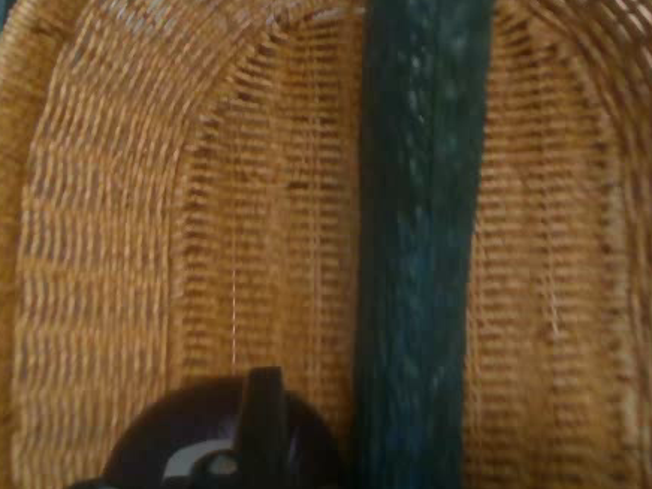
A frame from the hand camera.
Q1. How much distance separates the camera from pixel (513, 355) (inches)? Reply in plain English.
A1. Pixel (513, 355) has a depth from the camera of 12.0 in.

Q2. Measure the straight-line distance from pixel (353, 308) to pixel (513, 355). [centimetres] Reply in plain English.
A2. The vector from pixel (353, 308) to pixel (513, 355) has a length of 5.7 cm.

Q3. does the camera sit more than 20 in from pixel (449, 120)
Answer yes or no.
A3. no

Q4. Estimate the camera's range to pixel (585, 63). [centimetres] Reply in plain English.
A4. The distance from the camera to pixel (585, 63) is 31.4 cm.

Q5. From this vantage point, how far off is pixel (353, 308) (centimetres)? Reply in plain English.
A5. Pixel (353, 308) appears at a camera distance of 32.2 cm.

